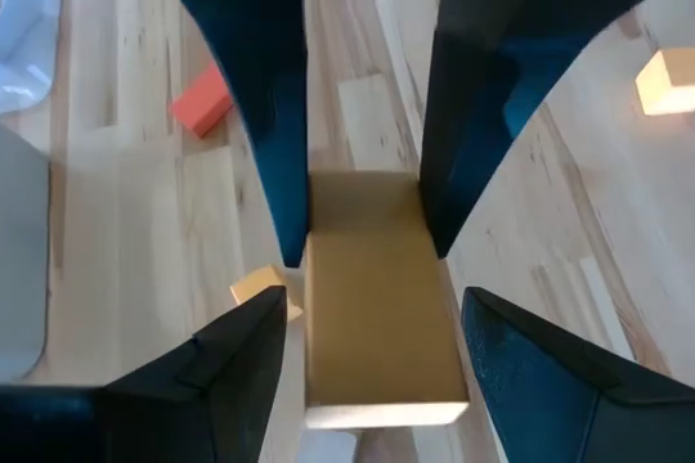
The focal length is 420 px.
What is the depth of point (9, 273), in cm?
26.0
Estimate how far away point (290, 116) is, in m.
0.069
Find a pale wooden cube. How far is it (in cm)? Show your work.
Location: (680, 79)
Edges: (677, 48), (683, 112)
Size in the image = √((683 - 677)² + (112 - 48)²) = 64 px
Actual size ≈ 4.0 cm
Depth = focal length · actual size / size in the image = 420 · 4.0 / 64 = 26.2 cm
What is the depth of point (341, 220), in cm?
9.7
